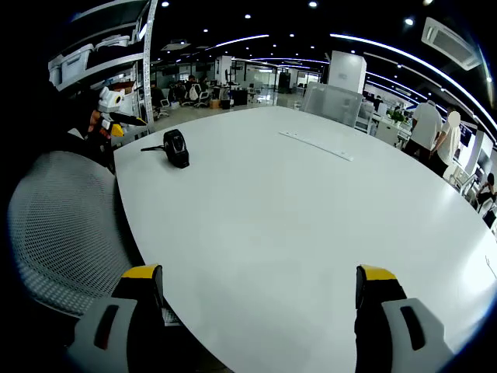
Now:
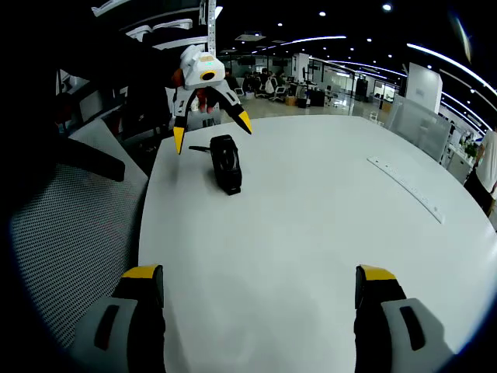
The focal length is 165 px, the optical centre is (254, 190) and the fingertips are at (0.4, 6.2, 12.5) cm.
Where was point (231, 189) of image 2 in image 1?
[183, 163]
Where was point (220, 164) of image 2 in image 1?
[174, 148]
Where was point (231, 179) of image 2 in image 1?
[182, 158]
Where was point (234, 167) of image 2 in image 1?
[183, 149]
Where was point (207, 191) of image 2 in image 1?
[166, 170]
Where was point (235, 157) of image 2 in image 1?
[183, 142]
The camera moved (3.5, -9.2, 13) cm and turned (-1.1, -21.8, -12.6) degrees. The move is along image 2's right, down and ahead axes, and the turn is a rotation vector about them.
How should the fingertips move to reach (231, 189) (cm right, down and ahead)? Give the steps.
In image 1: (183, 163)
Lens distortion: too large to triangulate
Depth ~ 29.3 cm
Right of the camera = (x - centre x) * depth / focal length = (231 - 254) * 29.3 / 165 = -4.1 cm
Down from the camera = (y - centre y) * depth / focal length = (189 - 190) * 29.3 / 165 = -0.2 cm
From the fingertips = (right, down, depth) - fingertips = (-4.1, -0.2, 29.3) - (0.4, 6.2, 12.5) = (-4.5, -6.4, 16.8) cm
Between the fingers? no
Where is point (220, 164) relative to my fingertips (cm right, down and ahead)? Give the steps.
In image 1: (174, 148)
Lens distortion: too large to triangulate
Depth ~ 28.9 cm
Right of the camera ~ -6.0 cm
Down from the camera ~ -4.8 cm
From the fingertips = (right, down, depth) - fingertips = (-6.0, -4.8, 28.9) - (0.4, 6.2, 12.5) = (-6.4, -11.0, 16.4) cm
Between the fingers? no
